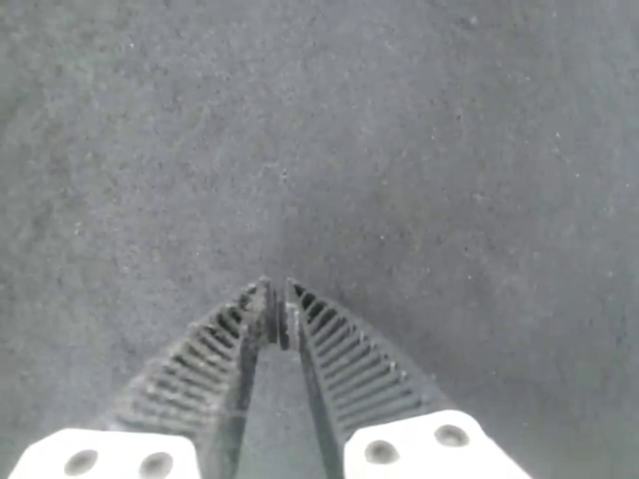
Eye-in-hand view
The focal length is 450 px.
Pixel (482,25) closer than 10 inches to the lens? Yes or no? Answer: Yes
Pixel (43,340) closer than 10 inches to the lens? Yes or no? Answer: Yes
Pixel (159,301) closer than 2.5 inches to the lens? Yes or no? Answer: No
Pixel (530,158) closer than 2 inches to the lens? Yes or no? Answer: No
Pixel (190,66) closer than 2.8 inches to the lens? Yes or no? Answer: No
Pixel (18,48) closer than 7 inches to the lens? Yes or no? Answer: Yes
